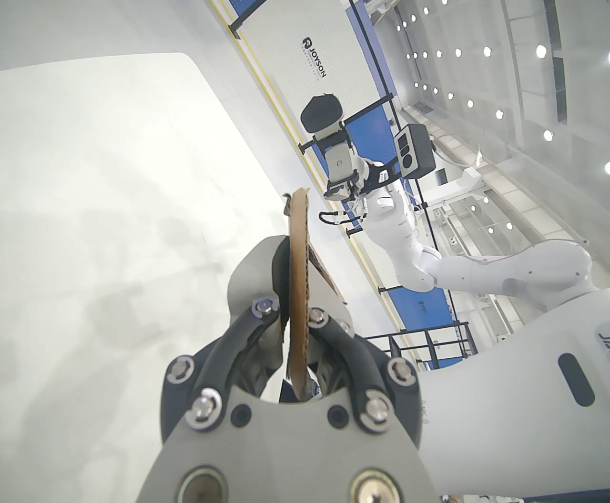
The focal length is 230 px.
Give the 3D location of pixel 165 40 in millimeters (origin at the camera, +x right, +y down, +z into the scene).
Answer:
(-799, -1369, 1339)

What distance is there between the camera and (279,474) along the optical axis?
0.048m

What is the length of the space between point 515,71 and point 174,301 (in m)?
5.954

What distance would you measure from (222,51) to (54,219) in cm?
253.3

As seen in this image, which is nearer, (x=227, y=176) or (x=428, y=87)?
(x=227, y=176)

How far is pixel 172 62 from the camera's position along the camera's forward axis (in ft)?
1.434

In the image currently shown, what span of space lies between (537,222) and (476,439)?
5736 millimetres

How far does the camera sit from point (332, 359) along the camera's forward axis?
0.080 metres

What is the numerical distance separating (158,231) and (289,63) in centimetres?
291.0

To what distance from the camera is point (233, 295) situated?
0.102 metres

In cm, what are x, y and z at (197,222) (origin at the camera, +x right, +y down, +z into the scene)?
(-15.9, -5.7, 38.4)

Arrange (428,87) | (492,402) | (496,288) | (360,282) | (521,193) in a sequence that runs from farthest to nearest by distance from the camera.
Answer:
(428,87), (521,193), (360,282), (496,288), (492,402)

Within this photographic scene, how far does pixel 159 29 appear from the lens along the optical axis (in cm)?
132.0

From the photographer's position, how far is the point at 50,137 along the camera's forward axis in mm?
228

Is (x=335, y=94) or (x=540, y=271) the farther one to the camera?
(x=335, y=94)

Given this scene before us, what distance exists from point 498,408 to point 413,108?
7605mm

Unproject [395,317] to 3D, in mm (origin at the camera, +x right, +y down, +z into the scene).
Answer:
(1874, 1115, 4074)

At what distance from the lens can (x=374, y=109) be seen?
251.2cm

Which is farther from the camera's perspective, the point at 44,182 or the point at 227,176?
the point at 227,176

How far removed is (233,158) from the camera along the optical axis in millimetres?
534

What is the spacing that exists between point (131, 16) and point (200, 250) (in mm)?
1732

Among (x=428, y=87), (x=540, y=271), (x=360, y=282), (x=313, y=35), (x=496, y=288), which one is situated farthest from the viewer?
(x=428, y=87)

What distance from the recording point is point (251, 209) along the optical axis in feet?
1.778
